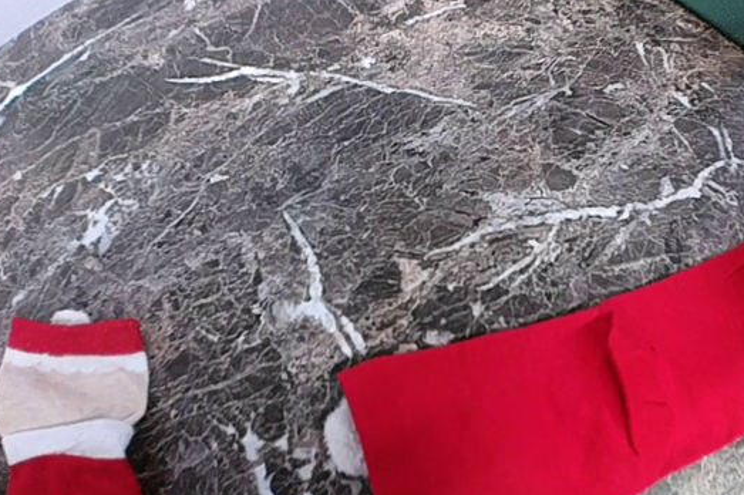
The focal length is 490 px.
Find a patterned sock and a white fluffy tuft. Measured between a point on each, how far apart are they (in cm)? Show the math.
Patterned sock: at (71, 384), depth ≈ 16.3 cm
White fluffy tuft: at (340, 433), depth ≈ 17.3 cm
Gap in the image plane ≈ 11.5 cm
Depth gap = 17.3 - 16.3 = 1.0 cm
Distance = √(gap in the image plane² + depth gap²) = √(11.5² + 1.0²) = 11.5 cm
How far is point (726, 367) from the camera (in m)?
0.185
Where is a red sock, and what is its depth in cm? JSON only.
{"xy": [508, 437], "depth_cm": 17.1}
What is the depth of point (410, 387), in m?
0.173
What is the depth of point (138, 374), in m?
0.172
